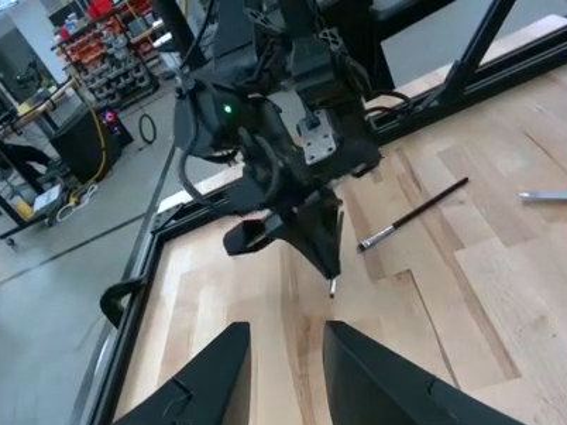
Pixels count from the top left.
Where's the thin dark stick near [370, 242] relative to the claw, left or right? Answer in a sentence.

In the photo, the thin dark stick near [370, 242] is found to the right of the gripper.

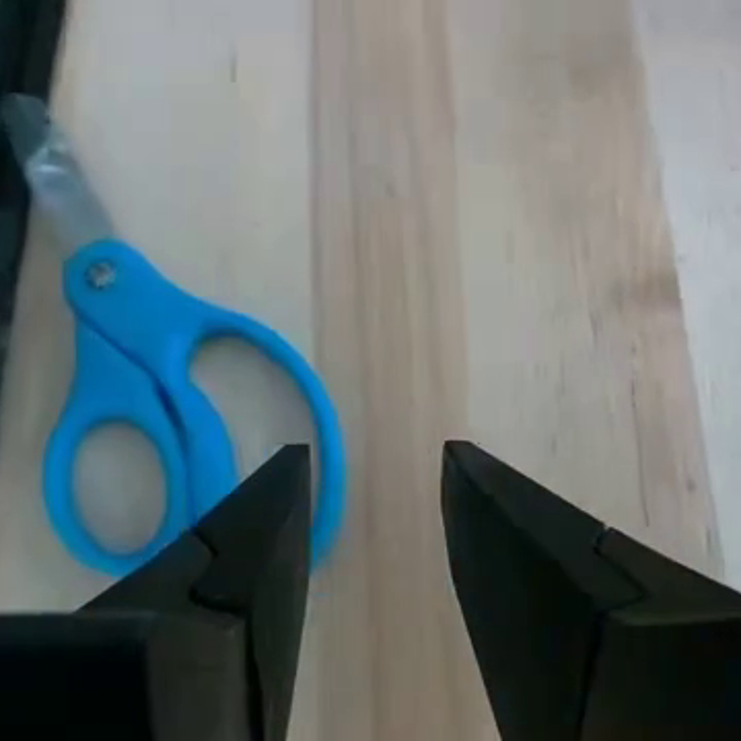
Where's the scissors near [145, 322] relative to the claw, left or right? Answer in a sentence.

In the photo, the scissors near [145, 322] is found to the left of the gripper.

